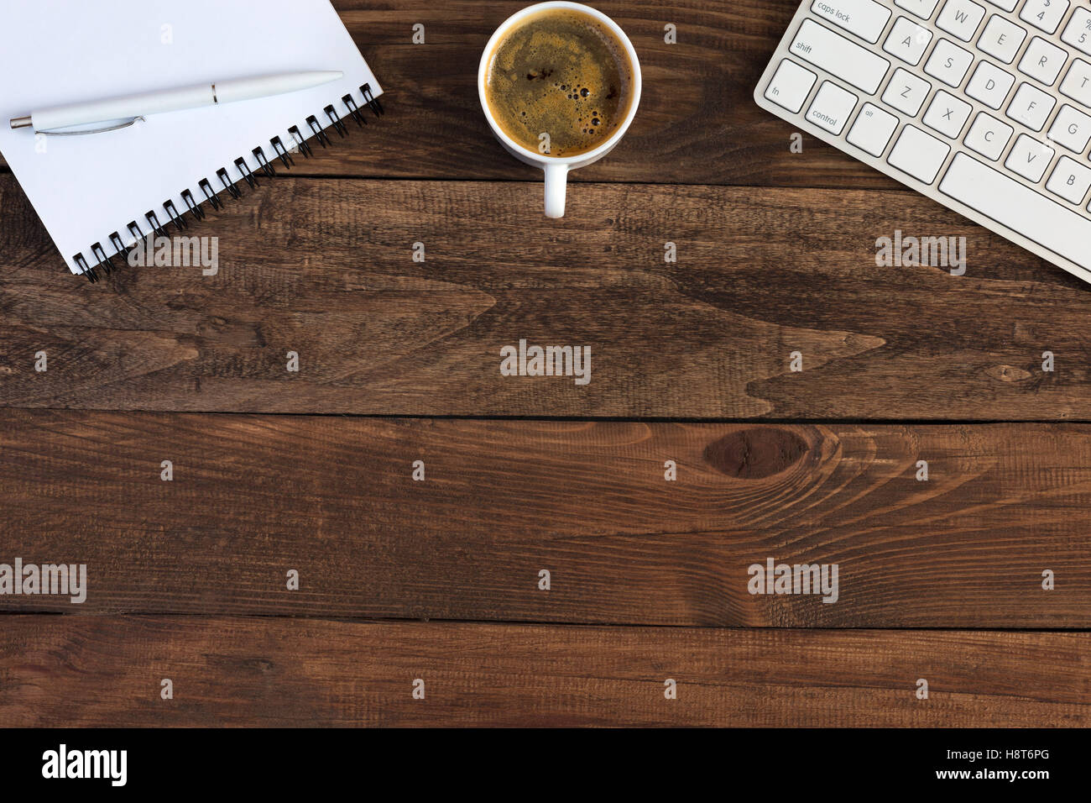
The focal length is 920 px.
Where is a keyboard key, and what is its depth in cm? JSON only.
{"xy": [840, 57], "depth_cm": 37.5}
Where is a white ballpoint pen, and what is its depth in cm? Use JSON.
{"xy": [168, 101], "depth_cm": 36.6}
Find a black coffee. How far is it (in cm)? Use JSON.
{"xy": [560, 82], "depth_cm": 36.1}
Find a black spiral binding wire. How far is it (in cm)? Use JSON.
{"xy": [229, 182], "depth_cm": 38.2}
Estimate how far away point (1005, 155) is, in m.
0.378
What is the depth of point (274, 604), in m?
0.389
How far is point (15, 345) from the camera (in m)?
0.387
